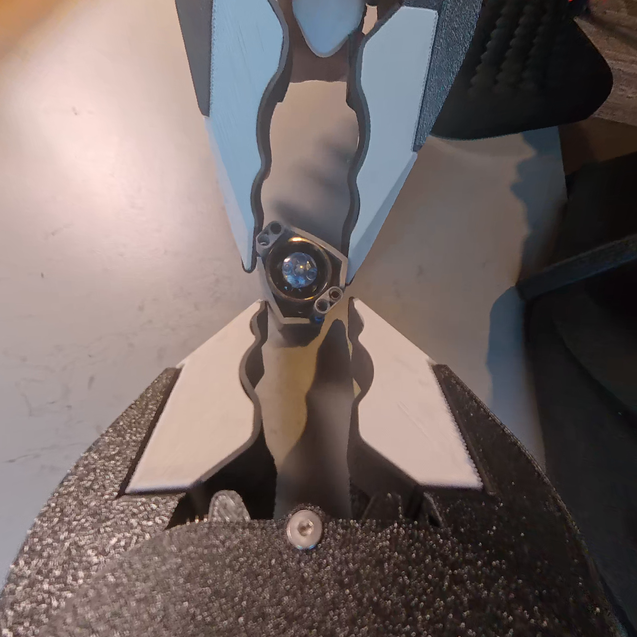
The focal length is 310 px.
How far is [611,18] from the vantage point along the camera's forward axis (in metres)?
1.65

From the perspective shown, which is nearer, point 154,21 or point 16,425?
point 16,425

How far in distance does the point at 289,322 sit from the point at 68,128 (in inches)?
7.57

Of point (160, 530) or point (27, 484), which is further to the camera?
point (27, 484)

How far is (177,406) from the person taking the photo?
79 mm

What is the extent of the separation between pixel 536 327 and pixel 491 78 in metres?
0.18

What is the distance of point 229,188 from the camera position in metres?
0.13

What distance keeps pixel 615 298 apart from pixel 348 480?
149 mm

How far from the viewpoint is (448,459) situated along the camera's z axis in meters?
0.07

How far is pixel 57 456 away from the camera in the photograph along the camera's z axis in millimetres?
130

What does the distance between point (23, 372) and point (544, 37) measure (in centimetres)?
41.2

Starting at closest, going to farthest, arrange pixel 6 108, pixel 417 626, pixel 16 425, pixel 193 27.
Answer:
1. pixel 417 626
2. pixel 193 27
3. pixel 16 425
4. pixel 6 108

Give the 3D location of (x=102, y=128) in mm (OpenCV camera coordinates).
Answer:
(-136, -118, 197)

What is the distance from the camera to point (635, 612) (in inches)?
4.59

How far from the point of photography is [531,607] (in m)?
0.04

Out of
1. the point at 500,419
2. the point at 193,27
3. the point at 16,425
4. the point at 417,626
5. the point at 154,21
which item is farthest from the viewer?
the point at 154,21

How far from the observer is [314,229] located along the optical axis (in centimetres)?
19.1

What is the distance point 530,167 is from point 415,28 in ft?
0.57

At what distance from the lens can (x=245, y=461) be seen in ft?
0.22

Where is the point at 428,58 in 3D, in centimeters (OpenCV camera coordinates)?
(3.9, -9.1, 11.4)

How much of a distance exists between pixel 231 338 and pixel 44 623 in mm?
75

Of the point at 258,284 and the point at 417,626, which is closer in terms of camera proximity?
the point at 417,626

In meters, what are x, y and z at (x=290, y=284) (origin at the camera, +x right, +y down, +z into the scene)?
(-0.013, -0.015, 0.138)
